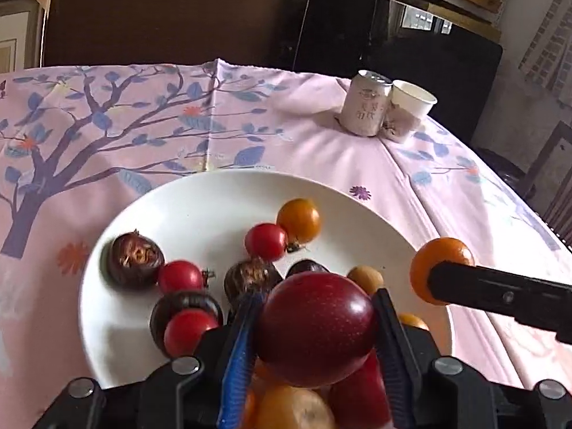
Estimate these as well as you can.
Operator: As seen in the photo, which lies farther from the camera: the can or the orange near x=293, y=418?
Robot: the can
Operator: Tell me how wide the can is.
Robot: 6 cm
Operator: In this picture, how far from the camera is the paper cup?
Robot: 50 cm
